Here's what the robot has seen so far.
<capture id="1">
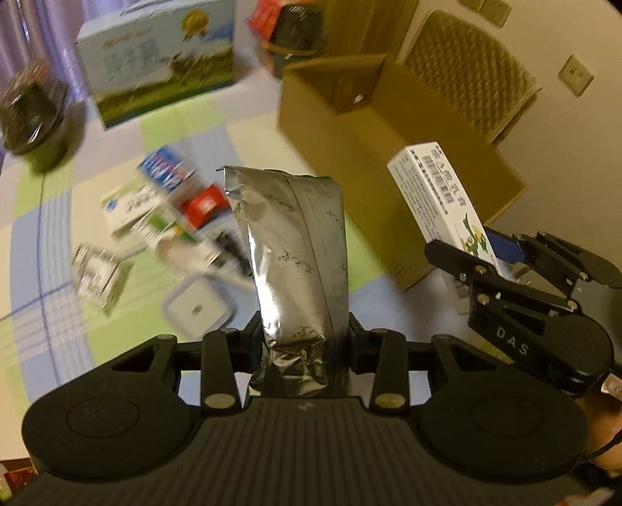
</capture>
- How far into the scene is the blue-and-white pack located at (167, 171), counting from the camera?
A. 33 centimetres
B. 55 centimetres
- A
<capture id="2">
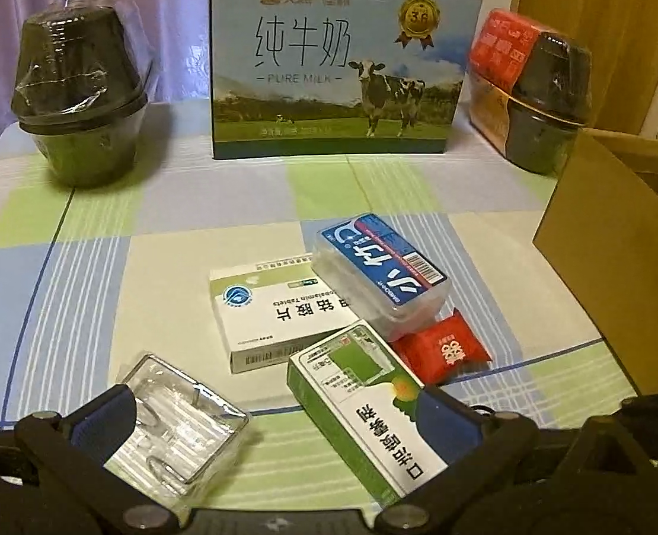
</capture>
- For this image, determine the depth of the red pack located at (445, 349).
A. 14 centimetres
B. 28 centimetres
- B
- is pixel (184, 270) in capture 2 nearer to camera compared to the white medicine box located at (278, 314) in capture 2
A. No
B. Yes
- A
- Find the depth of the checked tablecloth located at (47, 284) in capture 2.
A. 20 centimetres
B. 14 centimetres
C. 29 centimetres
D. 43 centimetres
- C
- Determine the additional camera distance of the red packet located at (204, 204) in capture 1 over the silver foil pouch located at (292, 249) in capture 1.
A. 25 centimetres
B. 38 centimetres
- A
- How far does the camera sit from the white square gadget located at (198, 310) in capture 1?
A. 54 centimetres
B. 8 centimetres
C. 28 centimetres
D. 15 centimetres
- C
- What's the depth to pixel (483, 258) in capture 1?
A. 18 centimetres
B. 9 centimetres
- A
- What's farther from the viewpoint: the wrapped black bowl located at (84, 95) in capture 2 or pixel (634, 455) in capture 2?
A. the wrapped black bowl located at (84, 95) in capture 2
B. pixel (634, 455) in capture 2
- A
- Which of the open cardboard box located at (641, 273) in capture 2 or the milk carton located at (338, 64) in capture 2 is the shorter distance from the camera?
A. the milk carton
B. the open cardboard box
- B
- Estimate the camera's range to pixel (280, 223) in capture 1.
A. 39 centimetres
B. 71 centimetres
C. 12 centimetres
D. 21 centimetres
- C
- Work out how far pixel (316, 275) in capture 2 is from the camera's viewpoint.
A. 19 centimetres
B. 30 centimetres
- B
